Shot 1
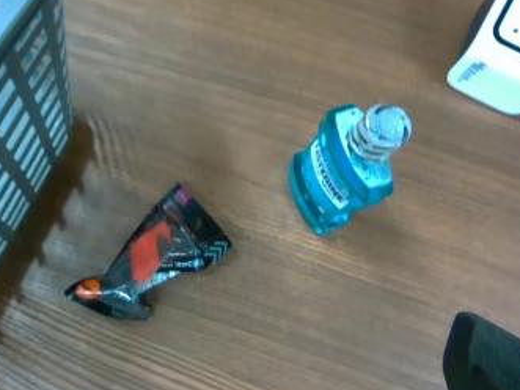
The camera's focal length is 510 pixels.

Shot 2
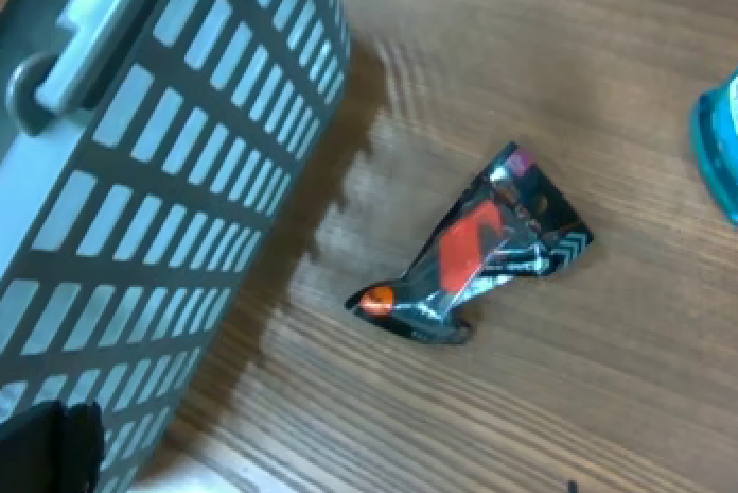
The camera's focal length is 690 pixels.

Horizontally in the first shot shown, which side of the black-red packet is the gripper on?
Right

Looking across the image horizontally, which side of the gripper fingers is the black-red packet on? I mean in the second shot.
Right

